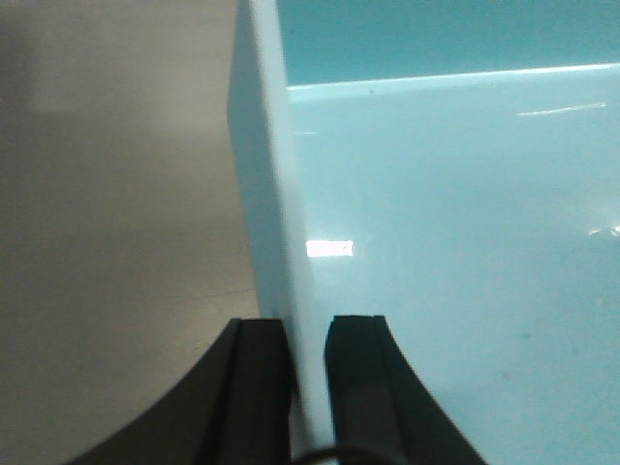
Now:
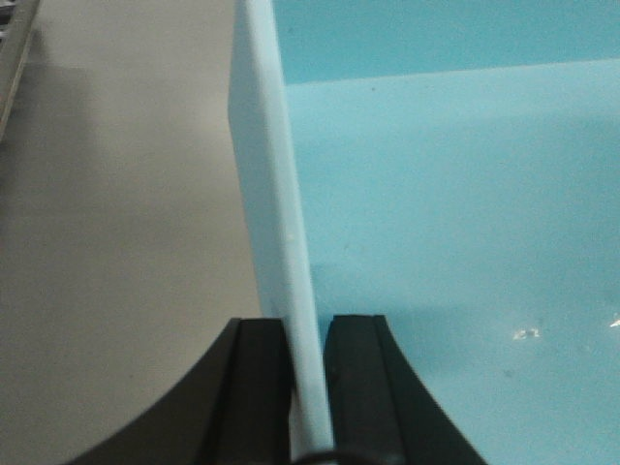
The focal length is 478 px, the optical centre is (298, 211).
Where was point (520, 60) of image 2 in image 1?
[525, 59]
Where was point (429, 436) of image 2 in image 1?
on the gripper
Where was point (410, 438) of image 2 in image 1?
on the gripper
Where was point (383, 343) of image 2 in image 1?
on the gripper
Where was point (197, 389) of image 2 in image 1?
on the gripper
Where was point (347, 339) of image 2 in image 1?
on the gripper
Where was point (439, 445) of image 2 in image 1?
on the gripper
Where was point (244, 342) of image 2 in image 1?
on the gripper
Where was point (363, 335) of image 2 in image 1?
on the gripper
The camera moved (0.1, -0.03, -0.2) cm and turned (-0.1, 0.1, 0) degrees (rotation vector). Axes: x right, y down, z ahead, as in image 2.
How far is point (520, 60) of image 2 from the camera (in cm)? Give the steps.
Same point in image 1: (525, 59)
Lens distortion: small
Without the rotation = (525, 59) rotated by (0.1, -0.1, 0) degrees = (524, 58)
Shift in x = 524 - 520 = 4 px, too small to triangulate
Estimated depth ≈ 21.2 cm
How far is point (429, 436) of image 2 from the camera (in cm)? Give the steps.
Same point in image 1: it moves with the camera, so can't triangulate
Estimated depth ≈ 7.0 cm
